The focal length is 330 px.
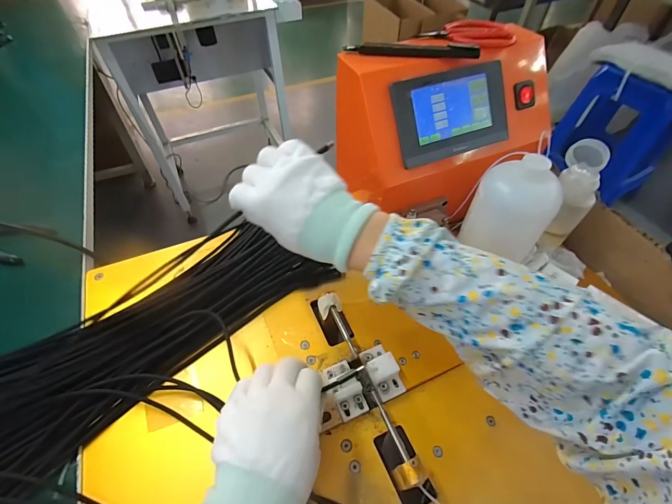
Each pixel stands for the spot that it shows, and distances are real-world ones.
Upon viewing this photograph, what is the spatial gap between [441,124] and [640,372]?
0.269 metres

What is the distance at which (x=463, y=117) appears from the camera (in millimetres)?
360

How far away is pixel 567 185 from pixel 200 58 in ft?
4.269

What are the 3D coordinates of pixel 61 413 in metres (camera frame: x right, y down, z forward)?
(-0.242, 0.142, 0.293)

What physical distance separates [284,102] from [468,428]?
1233 mm

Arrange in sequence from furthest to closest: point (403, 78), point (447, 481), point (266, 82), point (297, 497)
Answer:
point (266, 82), point (403, 78), point (447, 481), point (297, 497)

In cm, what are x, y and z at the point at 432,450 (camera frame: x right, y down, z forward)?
(8.6, 17.6, 29.7)

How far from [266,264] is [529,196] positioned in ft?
0.954

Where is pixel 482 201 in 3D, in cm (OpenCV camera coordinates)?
(15.9, -5.5, 36.3)

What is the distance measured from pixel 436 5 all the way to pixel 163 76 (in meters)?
1.890

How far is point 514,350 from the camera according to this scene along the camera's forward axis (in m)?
0.222

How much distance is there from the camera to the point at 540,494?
0.280m

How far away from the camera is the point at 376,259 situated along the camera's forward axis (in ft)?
0.805

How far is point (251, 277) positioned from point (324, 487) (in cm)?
21.4

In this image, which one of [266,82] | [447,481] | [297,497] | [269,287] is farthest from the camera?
[266,82]

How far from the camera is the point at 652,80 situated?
44.58 inches

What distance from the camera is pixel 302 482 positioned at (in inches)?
8.61

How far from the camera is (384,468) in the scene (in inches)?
11.31

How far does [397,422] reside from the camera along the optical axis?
31.2 cm

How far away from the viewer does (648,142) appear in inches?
48.29

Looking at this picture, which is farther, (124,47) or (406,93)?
(124,47)

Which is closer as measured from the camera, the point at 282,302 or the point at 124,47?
the point at 282,302

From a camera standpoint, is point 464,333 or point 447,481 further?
point 447,481
